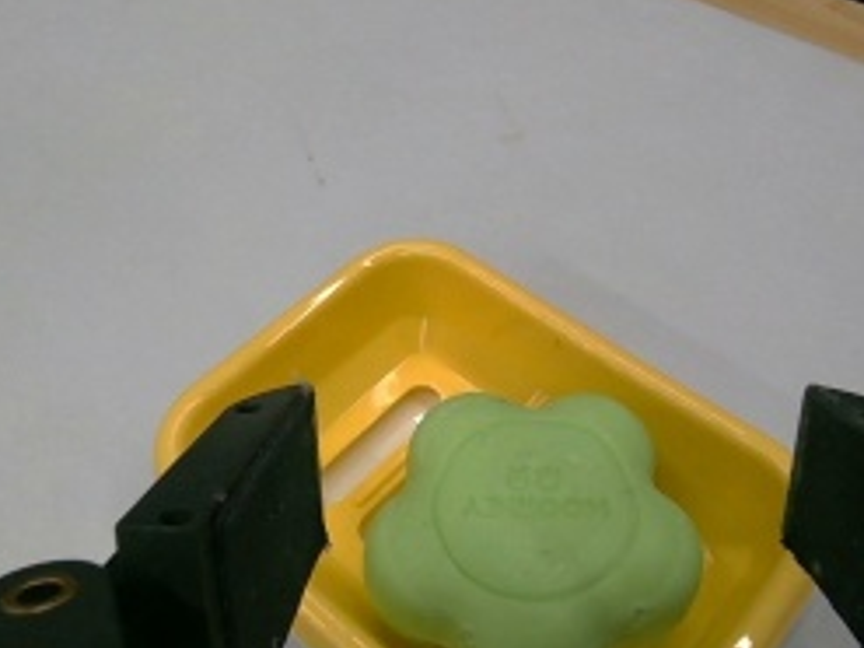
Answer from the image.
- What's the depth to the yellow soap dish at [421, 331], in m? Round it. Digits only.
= 0.20
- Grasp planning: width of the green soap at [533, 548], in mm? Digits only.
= 60
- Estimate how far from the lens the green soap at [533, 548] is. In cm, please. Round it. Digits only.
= 14
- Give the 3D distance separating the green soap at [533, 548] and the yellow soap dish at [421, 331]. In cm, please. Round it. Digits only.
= 9
